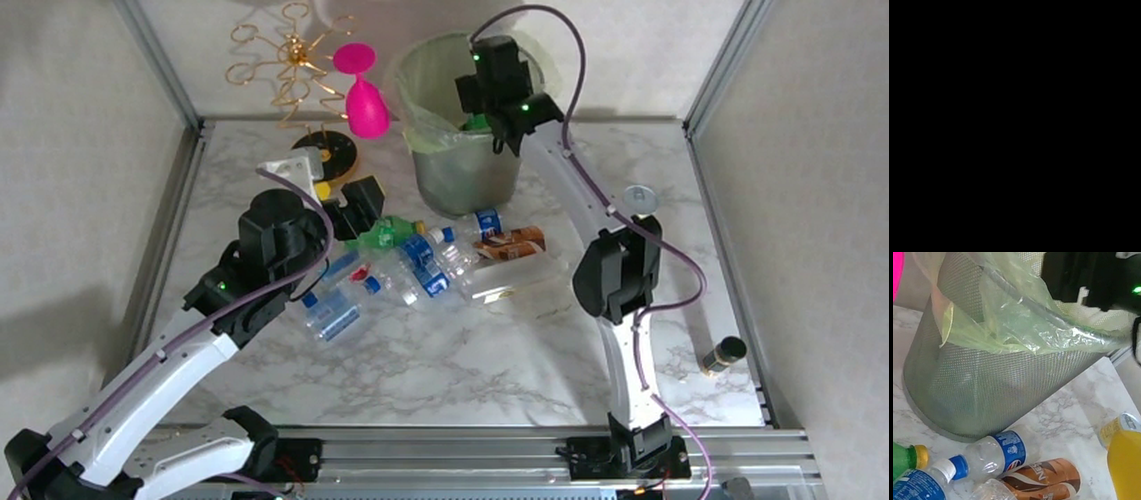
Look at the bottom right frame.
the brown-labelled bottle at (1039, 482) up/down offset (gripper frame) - 29.7 cm down
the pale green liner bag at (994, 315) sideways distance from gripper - 1.1 cm to the right
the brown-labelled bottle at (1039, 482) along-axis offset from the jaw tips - 20.8 cm
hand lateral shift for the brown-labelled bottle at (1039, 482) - 8.4 cm to the right
